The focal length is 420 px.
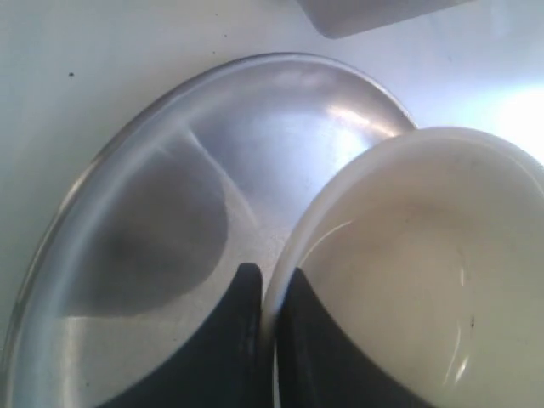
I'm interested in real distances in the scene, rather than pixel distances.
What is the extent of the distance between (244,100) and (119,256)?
0.264 feet

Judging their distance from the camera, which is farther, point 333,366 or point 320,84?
point 320,84

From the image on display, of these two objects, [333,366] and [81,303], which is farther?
[81,303]

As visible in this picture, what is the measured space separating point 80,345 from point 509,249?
0.513 feet

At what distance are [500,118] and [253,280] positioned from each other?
1.042 feet

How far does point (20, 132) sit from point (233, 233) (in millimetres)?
88

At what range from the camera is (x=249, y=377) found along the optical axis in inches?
2.63

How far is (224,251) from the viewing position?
0.597 ft

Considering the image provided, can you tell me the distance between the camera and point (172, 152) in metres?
0.162

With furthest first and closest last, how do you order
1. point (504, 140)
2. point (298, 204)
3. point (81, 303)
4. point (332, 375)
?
point (504, 140)
point (298, 204)
point (81, 303)
point (332, 375)

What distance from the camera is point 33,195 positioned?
5.61 inches

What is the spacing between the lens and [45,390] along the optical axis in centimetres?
13.9

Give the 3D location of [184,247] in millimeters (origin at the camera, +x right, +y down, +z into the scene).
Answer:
(-35, 25, 169)

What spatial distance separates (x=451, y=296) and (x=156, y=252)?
0.374ft

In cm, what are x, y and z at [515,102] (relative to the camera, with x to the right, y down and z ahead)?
(20.9, -7.2, 36.2)

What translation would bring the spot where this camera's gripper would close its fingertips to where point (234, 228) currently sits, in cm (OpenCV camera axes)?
(-1.6, -1.3, 6.4)

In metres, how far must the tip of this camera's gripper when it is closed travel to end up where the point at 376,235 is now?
0.053

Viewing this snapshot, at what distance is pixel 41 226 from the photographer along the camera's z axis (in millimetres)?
143

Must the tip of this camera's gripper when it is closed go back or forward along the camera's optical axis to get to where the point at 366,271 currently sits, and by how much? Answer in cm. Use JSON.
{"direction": "forward", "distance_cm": 3.1}

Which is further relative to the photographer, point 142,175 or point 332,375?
point 142,175

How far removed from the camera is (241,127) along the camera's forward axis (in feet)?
0.592

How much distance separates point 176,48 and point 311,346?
13.7 centimetres

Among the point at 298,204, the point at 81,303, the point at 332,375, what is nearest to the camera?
the point at 332,375

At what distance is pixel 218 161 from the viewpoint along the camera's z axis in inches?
6.93

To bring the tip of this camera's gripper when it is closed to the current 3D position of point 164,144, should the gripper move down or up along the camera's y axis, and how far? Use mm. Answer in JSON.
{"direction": "up", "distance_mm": 48}

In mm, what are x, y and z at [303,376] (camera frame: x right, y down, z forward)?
(5, 31, 68)

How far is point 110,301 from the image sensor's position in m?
0.151
